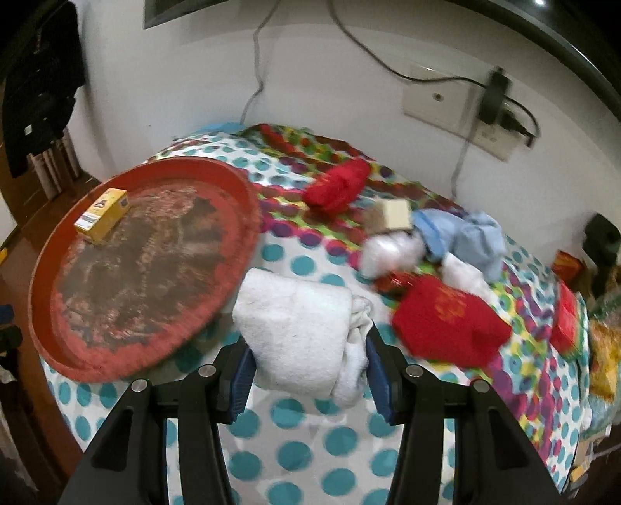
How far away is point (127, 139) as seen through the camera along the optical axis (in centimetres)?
66.2

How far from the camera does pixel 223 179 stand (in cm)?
29.2

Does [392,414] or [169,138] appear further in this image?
[169,138]

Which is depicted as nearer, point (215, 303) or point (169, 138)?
point (215, 303)

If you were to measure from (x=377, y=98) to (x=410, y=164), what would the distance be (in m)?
0.114

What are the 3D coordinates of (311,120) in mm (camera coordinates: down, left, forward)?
(-243, -3, 353)

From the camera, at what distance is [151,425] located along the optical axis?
0.159 ft

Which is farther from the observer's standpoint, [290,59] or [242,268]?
[290,59]

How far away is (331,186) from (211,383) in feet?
0.751

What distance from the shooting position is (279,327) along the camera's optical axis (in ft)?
0.300

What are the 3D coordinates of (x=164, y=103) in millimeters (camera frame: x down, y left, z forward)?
(-445, 403, 457)

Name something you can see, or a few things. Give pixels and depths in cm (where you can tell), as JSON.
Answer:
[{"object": "yellow box", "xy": [102, 215]}, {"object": "blue cloth", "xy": [473, 237], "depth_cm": 20.6}, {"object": "white plastic wad", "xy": [387, 248], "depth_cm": 20.6}, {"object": "red pouch", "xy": [450, 326], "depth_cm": 15.2}, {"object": "small beige box", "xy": [396, 213], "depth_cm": 21.0}, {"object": "worn round red tray", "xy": [248, 218]}]

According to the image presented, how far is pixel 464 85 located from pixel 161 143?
31.01 inches

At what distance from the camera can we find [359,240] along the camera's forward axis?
0.263m

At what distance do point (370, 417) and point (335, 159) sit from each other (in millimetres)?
370

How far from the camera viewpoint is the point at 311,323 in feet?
0.305

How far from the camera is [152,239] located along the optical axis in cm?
24.1

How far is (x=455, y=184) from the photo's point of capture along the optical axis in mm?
306
